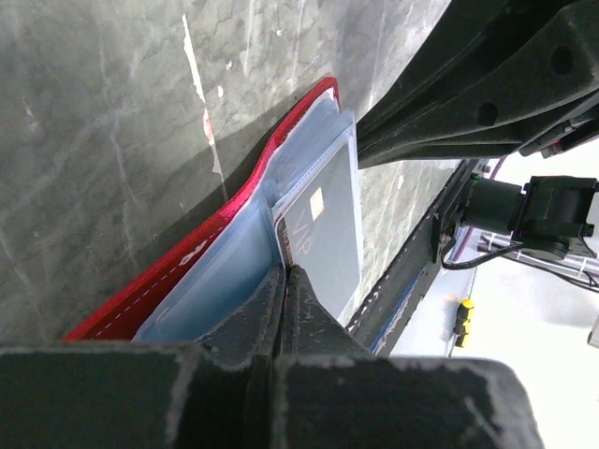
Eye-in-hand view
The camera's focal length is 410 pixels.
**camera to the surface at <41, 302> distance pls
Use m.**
Roughly 0.10 metres.

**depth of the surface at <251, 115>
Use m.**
Roughly 0.15 metres.

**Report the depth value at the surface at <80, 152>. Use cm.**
Roughly 10 centimetres.

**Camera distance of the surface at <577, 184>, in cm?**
Roughly 40 centimetres.

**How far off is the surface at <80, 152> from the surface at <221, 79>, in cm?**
Roughly 5 centimetres.

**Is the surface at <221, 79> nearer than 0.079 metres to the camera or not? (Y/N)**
N.

